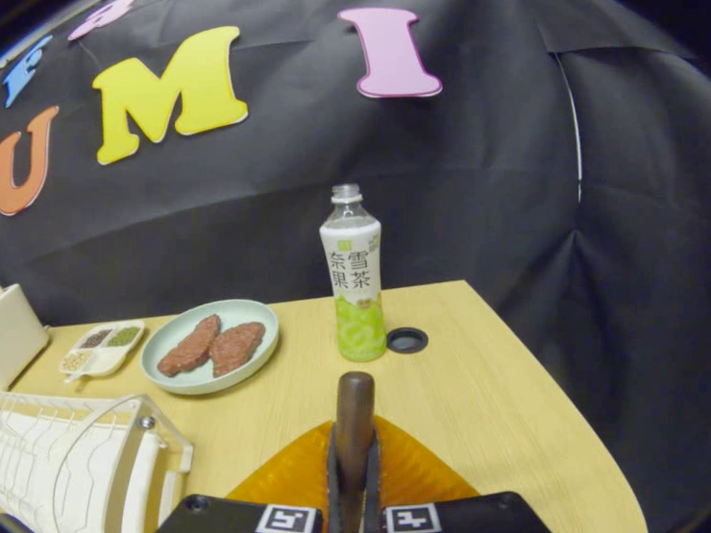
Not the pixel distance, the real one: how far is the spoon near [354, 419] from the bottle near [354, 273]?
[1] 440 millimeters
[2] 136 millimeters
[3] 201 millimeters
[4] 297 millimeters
3
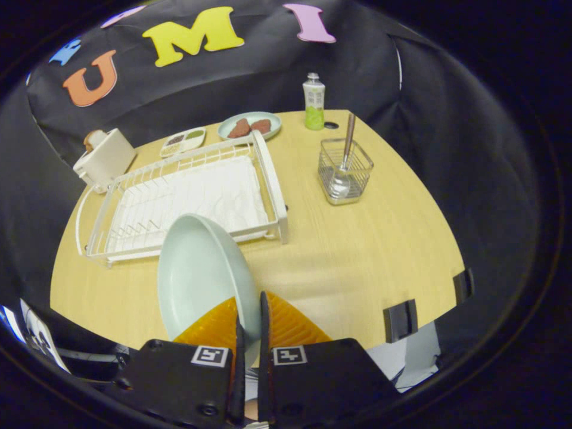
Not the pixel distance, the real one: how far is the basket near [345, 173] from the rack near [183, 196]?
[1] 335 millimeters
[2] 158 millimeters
1
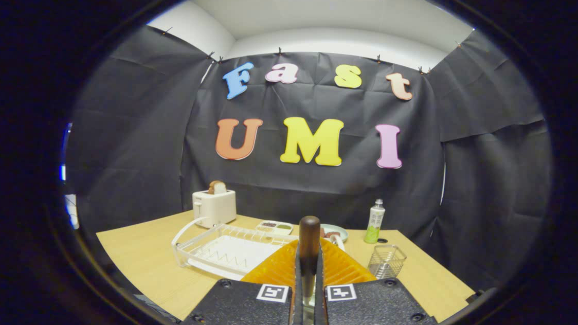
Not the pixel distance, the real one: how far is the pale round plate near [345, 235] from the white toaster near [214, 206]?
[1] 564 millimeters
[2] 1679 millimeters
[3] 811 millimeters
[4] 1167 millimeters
1
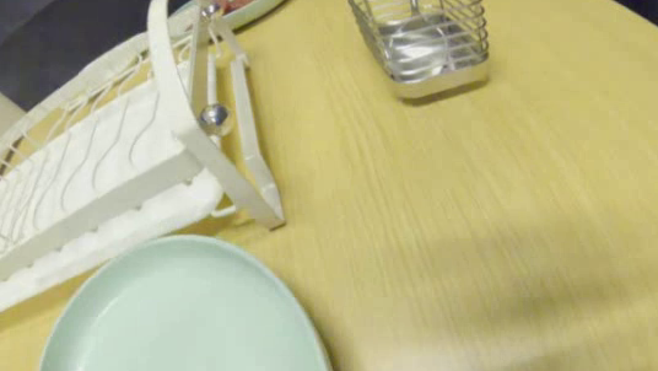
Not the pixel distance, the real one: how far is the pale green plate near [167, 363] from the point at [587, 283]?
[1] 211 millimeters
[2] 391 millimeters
1
